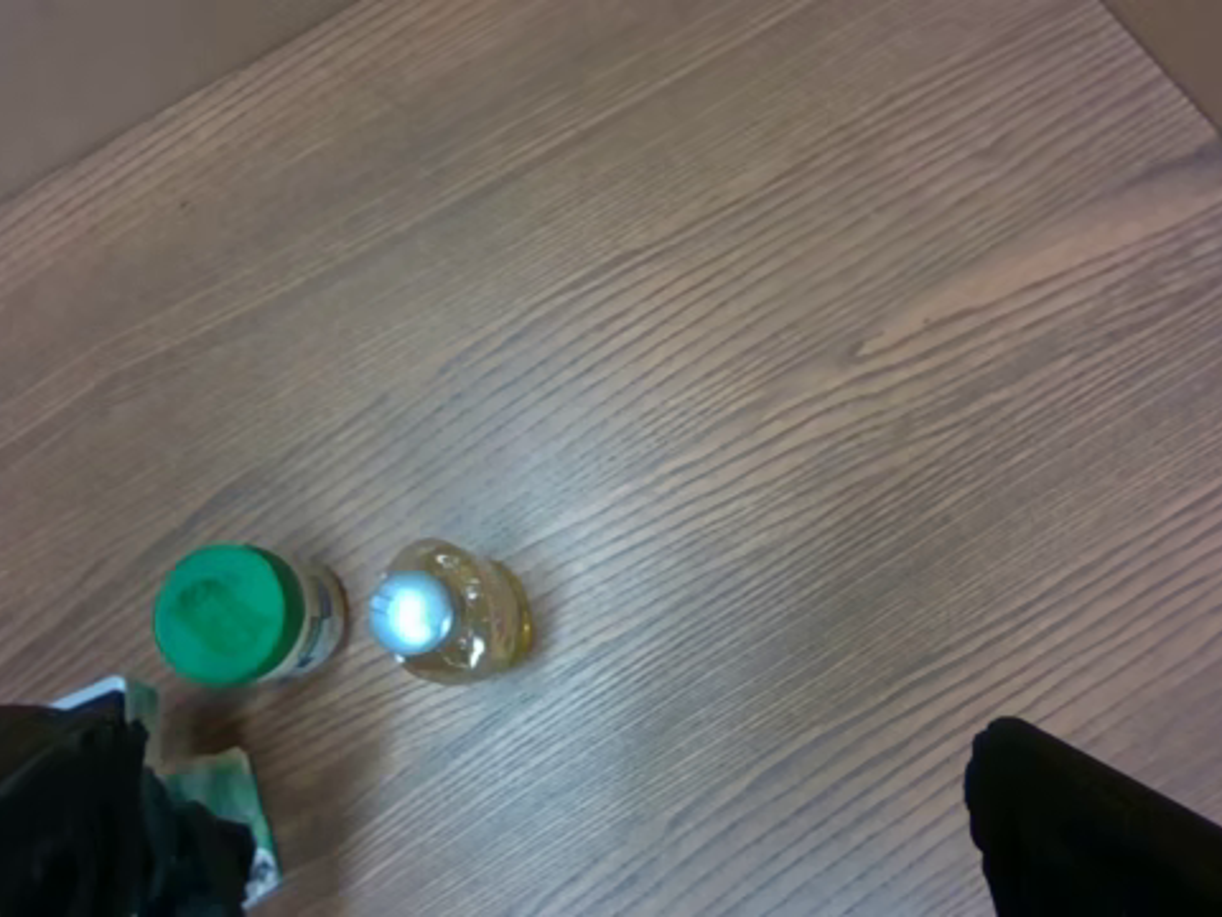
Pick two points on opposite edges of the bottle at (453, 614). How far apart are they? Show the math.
Physical span ≈ 6.1 cm
Edge pixels: (428, 679), (477, 556)
Span in pixels = √((477 − 428)² + (679 − 556)²) = 132 px
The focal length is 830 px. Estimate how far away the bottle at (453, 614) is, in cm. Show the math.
Depth = focal length × physical span / span in pixels = 830 × 6.1 / 132 = 38.4 cm
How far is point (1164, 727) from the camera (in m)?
0.418
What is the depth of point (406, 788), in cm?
44.3
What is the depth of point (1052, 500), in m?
0.446
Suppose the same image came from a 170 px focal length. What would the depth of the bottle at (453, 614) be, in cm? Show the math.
Depth = focal length × physical span / span in pixels = 170 × 6.1 / 132 = 7.9 cm
